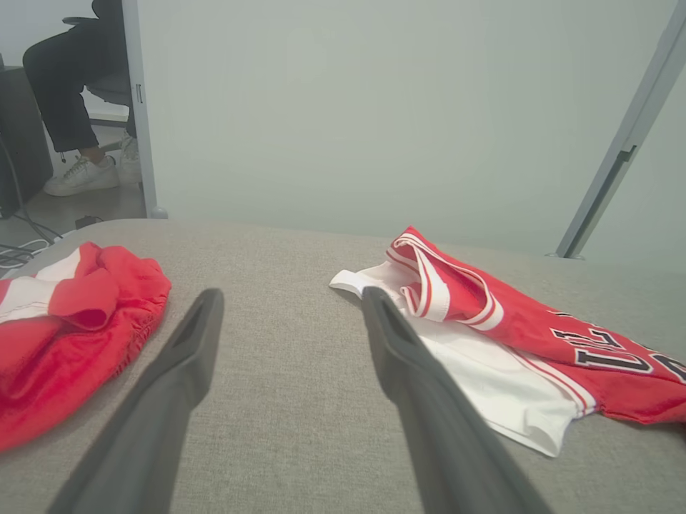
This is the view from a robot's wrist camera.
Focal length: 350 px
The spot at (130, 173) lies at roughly 161.2 centimetres from the camera.
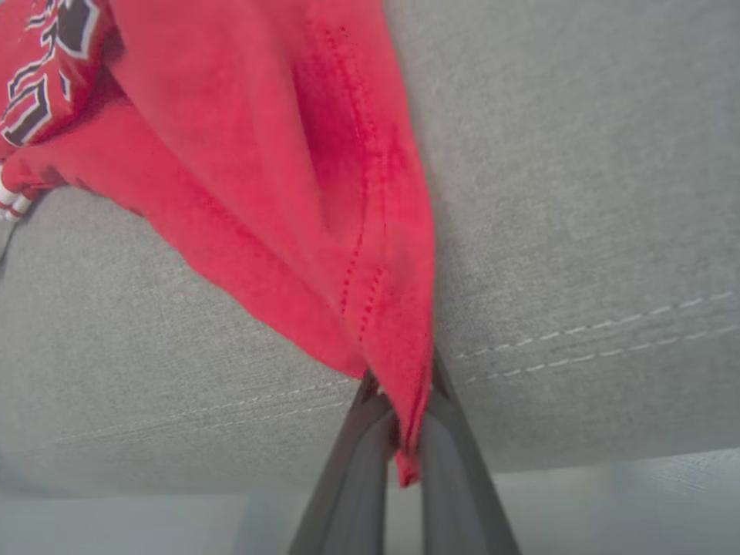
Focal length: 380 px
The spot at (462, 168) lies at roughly 10.1 centimetres from the camera.
